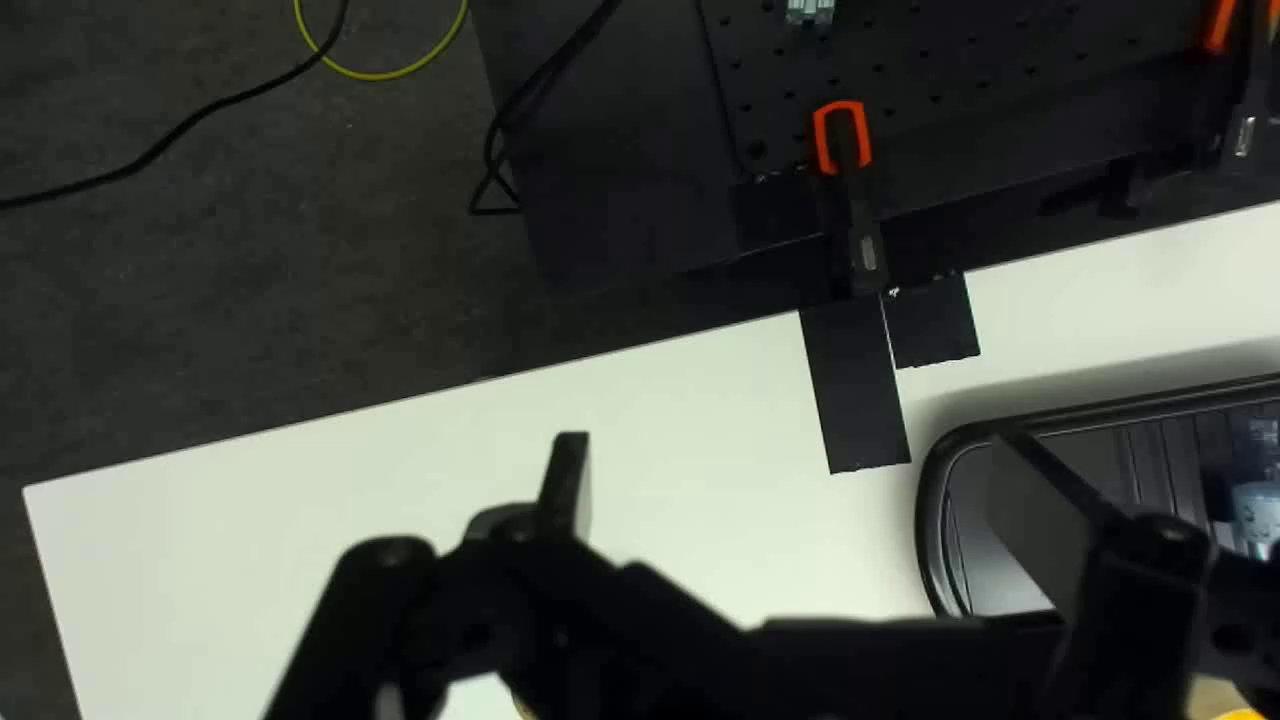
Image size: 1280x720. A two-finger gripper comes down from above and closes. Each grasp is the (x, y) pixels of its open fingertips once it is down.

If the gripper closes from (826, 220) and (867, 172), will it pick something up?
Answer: No

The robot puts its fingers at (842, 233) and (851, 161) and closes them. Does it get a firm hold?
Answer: No

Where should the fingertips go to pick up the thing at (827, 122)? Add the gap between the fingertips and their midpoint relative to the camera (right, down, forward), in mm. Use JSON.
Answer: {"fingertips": [[810, 203], [884, 191]], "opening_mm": 43, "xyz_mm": [123, -98, 442]}

